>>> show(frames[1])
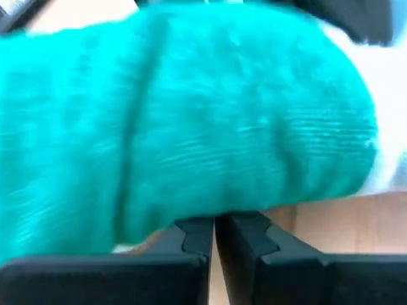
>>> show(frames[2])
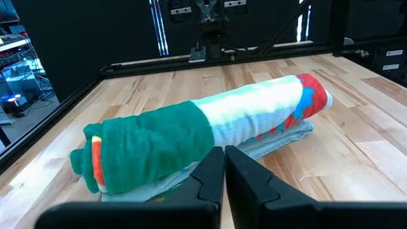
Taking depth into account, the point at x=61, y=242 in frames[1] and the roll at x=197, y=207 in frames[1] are 4.0 cm apart.
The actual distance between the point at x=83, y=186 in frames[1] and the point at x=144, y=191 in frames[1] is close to 1.7 cm.
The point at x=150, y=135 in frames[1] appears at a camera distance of 7.8 cm.
